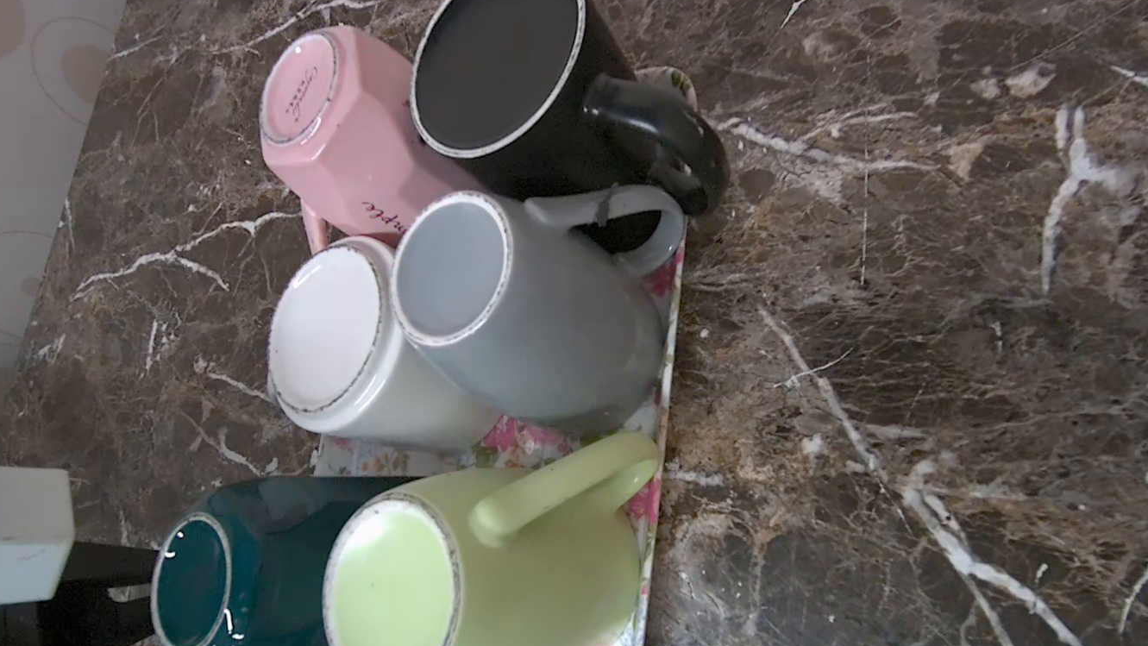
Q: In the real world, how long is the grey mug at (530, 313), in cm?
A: ~11.2 cm
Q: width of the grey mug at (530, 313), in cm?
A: ~7.6 cm
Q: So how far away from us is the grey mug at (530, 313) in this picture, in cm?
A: ~19.4 cm
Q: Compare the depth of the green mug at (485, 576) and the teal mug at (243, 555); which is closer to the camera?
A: The green mug
